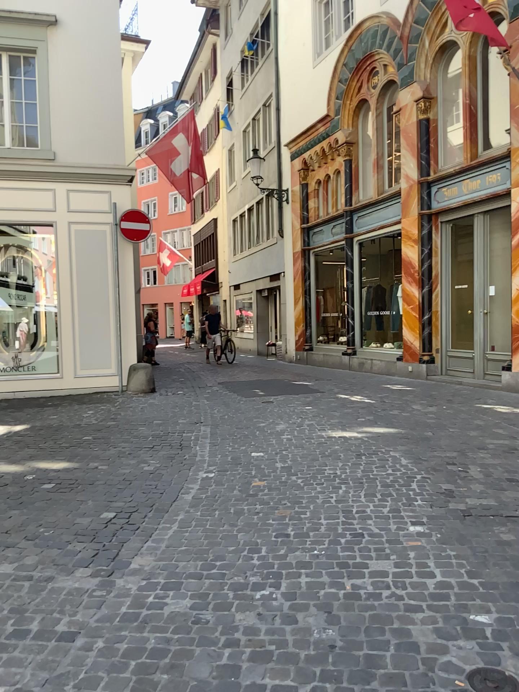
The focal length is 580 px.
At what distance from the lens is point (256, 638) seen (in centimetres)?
234

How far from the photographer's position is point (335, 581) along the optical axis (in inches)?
110

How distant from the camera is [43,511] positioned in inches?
156

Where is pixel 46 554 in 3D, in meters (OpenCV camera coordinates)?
(-1.21, 1.19, 3.26)

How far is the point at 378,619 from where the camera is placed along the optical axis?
2447 millimetres

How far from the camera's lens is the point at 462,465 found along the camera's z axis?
467 cm

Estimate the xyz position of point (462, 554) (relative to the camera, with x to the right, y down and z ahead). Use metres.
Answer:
(1.07, 1.11, 3.05)

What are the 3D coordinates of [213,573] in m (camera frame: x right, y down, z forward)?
(-0.24, 1.17, 2.95)

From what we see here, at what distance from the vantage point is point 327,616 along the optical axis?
2.48 meters

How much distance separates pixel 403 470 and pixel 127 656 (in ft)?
9.39

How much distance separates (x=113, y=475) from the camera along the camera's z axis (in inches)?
186

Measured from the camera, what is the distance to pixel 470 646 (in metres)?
2.25

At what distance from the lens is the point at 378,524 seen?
3.50m

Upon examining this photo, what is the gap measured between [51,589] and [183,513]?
1182 mm

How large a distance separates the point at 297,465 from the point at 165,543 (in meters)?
1.74
